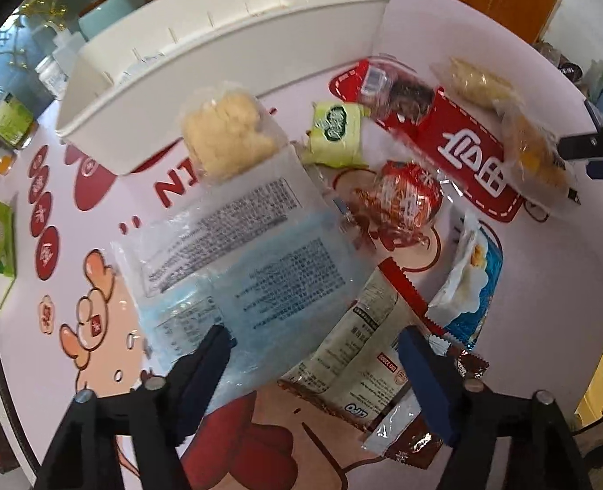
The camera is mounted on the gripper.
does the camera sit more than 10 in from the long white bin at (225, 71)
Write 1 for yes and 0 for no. 0
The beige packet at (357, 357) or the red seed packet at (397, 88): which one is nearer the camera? the beige packet
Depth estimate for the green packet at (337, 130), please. 7.4 in
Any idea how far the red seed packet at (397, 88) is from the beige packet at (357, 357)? 8.5 in
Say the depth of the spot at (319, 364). 4.7 in
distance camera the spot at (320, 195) 6.6 in
